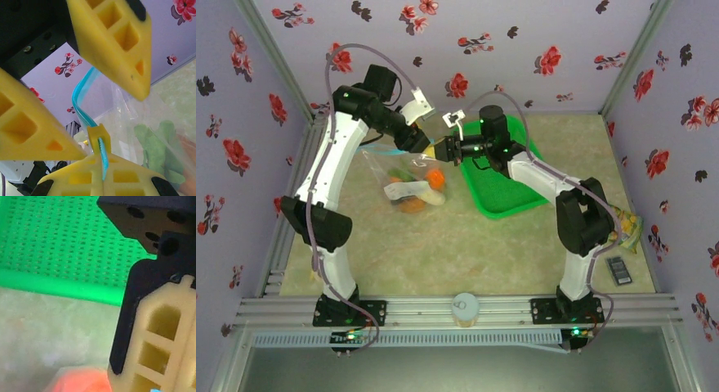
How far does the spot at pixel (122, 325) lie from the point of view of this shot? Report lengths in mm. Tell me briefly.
The camera sees the spot at pixel (122, 325) at a depth of 111 mm.
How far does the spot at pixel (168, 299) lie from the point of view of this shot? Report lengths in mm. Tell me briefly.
The camera sees the spot at pixel (168, 299) at a depth of 101 mm.
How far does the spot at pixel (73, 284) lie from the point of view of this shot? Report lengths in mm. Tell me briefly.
The camera sees the spot at pixel (73, 284) at a depth of 305 mm.
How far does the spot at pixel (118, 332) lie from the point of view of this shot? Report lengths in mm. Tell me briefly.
The camera sees the spot at pixel (118, 332) at a depth of 111 mm.
